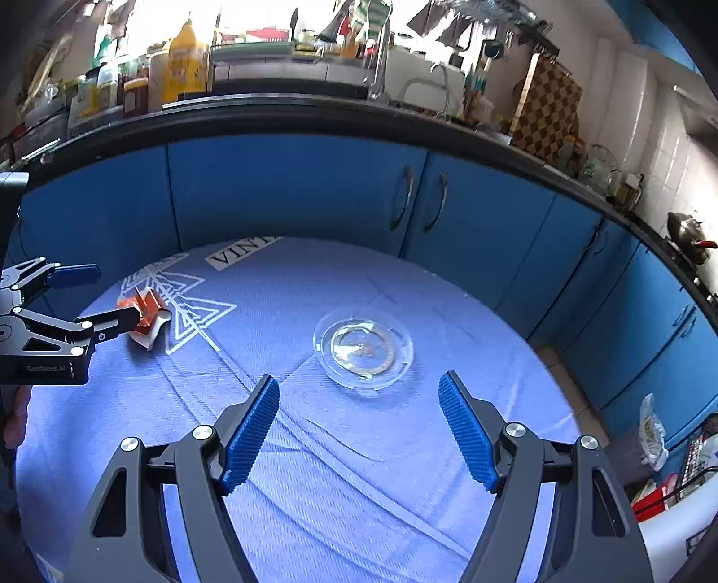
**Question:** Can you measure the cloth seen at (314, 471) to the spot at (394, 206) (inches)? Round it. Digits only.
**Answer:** 15

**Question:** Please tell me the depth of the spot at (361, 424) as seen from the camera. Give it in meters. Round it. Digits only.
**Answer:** 0.20

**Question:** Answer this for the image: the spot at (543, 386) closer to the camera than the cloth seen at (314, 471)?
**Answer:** No

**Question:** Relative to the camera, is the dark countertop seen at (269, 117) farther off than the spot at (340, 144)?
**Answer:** No

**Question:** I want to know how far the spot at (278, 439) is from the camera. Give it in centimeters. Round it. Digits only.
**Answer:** 17

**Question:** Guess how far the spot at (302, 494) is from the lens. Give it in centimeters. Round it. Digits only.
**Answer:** 15

